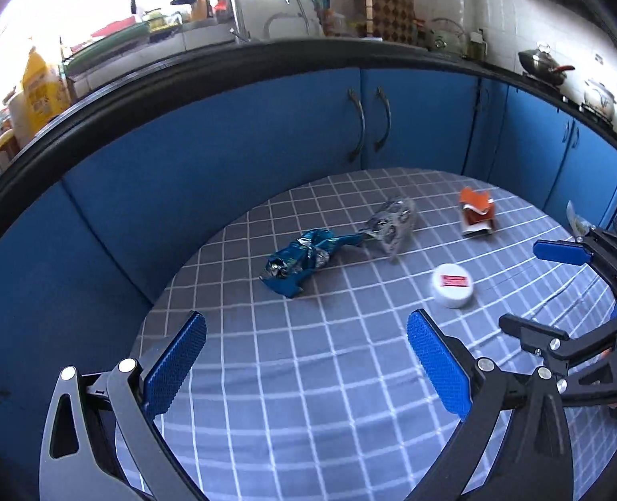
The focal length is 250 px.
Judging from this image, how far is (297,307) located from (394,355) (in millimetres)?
82

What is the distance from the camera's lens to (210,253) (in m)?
0.236

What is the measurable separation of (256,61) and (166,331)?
26.2cm

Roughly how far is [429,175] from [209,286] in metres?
0.313

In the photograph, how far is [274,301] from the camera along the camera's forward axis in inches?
7.64

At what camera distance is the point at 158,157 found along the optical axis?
17.7cm

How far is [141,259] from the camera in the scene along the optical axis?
0.697ft

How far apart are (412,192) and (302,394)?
25.5cm

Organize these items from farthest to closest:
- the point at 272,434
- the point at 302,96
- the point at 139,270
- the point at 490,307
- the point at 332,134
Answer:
the point at 332,134 → the point at 302,96 → the point at 139,270 → the point at 490,307 → the point at 272,434

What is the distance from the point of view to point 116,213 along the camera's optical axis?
6.79 inches

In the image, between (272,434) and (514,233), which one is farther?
(514,233)

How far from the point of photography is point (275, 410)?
135 mm

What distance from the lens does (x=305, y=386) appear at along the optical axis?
0.480 ft

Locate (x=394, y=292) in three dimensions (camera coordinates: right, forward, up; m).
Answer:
(0.070, 0.190, -0.034)

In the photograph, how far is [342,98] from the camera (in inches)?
10.94

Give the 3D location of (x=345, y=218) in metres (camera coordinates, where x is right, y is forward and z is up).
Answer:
(0.039, 0.257, 0.034)

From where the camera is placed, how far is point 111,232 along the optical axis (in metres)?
0.176

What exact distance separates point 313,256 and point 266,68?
0.625ft

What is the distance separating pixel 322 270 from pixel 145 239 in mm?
177

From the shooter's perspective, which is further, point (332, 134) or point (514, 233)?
point (332, 134)

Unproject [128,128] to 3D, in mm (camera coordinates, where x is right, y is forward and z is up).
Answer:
(-146, 142, 99)

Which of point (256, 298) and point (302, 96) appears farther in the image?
point (302, 96)

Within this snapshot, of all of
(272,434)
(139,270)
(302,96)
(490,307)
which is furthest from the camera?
(302,96)
